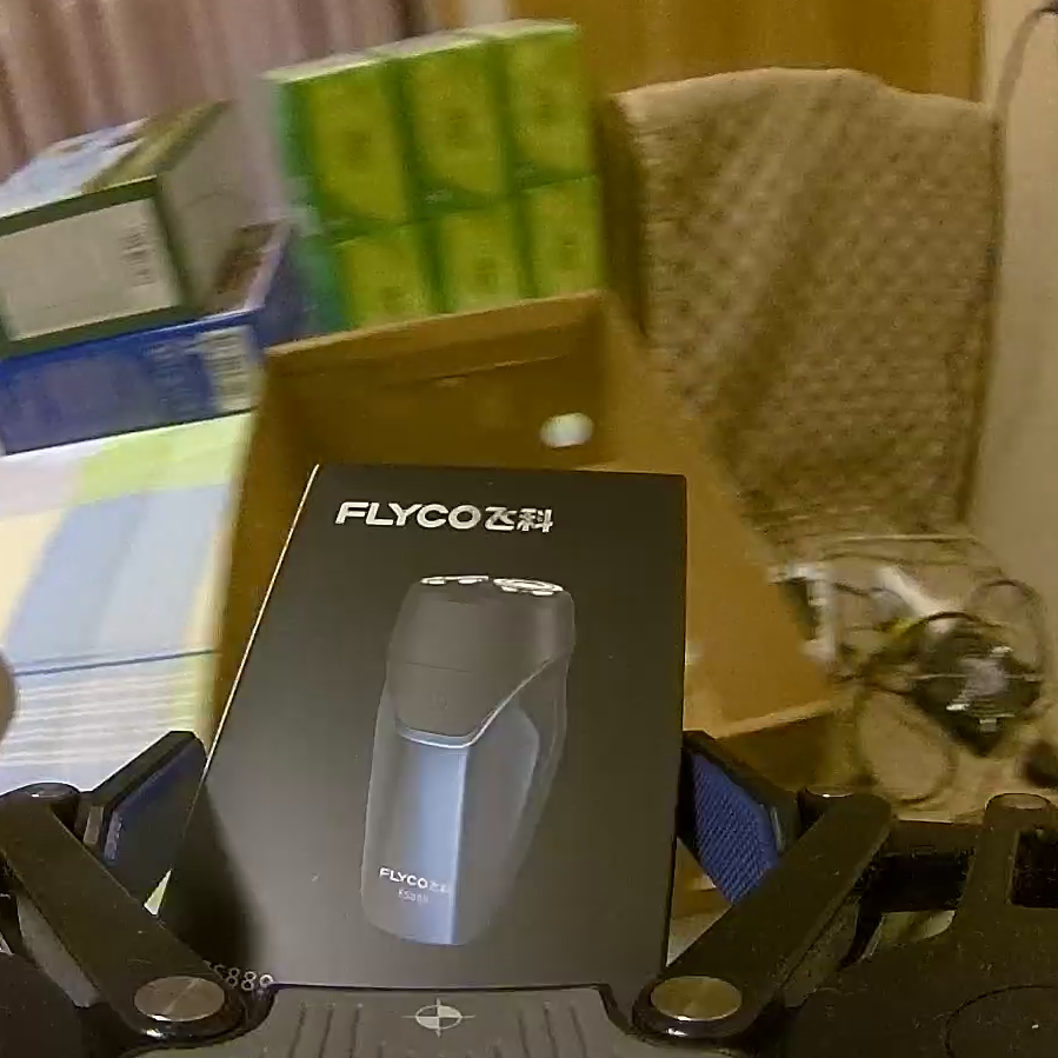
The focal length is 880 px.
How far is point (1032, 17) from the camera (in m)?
0.584
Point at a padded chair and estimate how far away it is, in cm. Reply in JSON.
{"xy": [817, 286], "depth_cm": 78.9}
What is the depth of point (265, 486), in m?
0.458
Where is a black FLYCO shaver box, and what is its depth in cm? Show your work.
Location: (458, 733)
Edges: (224, 720), (678, 743)
Span in the image = √((678 - 224)² + (743 - 720)²) = 455 px
Physical span ≈ 6.9 cm
Distance from the camera = focal length · physical span / span in the image = 880 · 6.9 / 455 = 13.3 cm
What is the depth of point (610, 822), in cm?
11.5
